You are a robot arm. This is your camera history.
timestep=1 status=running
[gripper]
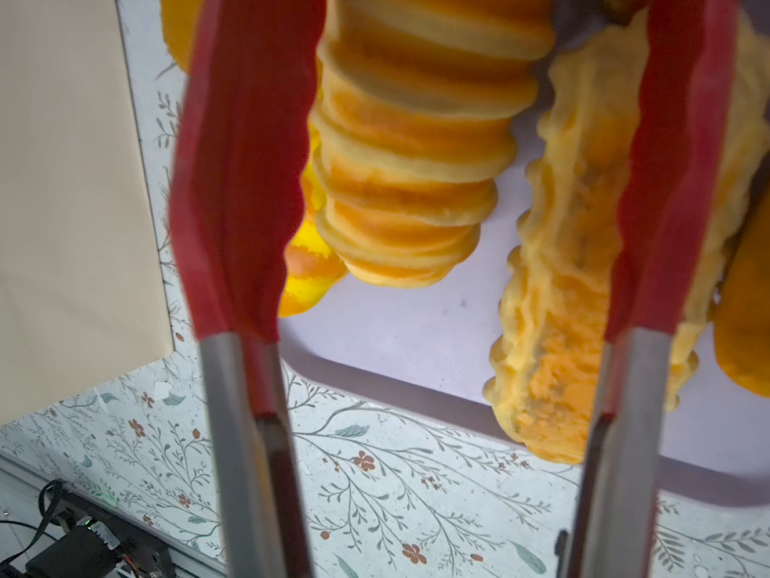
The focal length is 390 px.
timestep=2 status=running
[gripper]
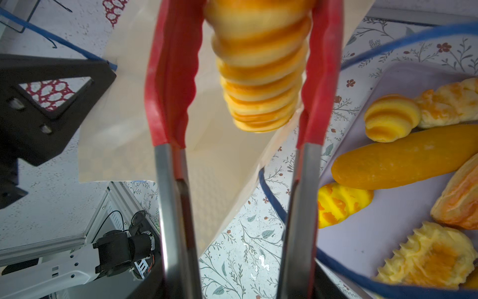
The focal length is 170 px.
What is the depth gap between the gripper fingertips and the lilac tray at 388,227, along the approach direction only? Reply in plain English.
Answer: The lilac tray at 388,227 lies ahead of the gripper tips, along the gripper axis, by 12.9 centimeters.
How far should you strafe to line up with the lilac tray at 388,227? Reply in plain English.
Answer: In the left-right direction, the lilac tray at 388,227 is displaced from the claw by 25.7 centimeters to the right.
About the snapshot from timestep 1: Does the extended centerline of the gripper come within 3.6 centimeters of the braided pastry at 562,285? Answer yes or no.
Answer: no
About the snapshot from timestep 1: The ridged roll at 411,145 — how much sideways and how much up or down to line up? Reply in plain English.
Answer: The alignment correction needed for the ridged roll at 411,145 in the gripper frame is 0.5 centimeters to the left and 8.2 centimeters up.
